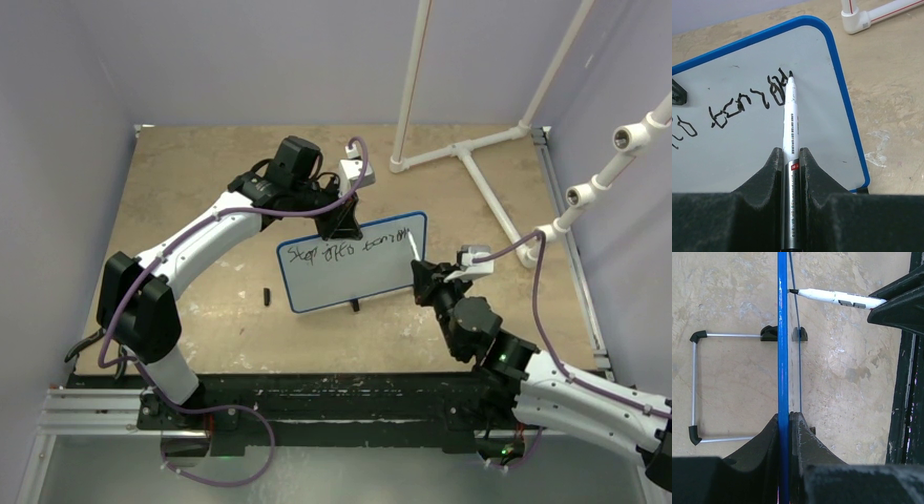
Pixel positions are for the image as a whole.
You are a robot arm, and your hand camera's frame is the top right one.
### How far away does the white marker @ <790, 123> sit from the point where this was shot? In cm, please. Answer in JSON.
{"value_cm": 15.0}

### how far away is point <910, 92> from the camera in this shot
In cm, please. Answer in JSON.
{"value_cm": 35.5}

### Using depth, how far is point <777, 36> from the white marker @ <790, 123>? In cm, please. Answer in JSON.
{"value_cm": 6.6}

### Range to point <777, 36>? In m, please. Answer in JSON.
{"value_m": 0.166}

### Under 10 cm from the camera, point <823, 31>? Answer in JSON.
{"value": false}

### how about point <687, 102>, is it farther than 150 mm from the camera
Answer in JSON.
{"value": true}

